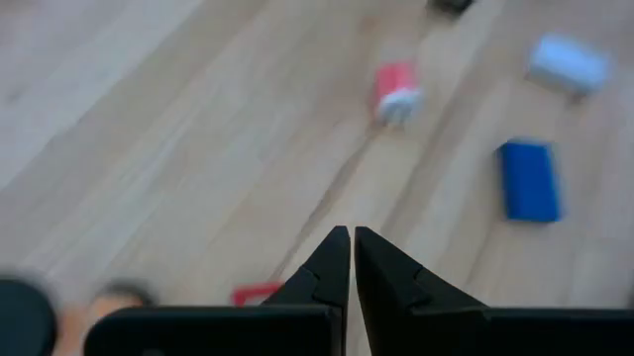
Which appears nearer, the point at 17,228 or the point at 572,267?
the point at 17,228

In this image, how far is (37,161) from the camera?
227mm

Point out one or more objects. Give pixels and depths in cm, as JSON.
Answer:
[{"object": "blue block", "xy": [528, 178], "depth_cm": 24.4}, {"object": "pink plug", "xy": [397, 93], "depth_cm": 23.9}]

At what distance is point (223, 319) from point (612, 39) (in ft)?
1.490

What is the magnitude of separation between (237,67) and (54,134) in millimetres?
145

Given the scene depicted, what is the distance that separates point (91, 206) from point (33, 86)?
4.52 inches

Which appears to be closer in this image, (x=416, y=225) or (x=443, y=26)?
(x=416, y=225)

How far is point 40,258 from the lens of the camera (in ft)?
0.672

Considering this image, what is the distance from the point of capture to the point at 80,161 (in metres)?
0.230

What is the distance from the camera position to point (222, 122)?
0.826 feet

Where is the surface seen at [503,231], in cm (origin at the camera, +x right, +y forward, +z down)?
(14.0, 24.2, 3.8)

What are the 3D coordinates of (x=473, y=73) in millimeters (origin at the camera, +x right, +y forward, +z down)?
(141, 293, -99)

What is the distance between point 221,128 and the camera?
0.250m

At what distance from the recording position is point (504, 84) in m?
0.292

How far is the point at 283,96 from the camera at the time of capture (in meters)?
0.265

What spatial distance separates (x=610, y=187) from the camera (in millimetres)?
265

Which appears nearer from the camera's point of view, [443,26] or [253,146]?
[253,146]

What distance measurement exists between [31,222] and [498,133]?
1.174 ft
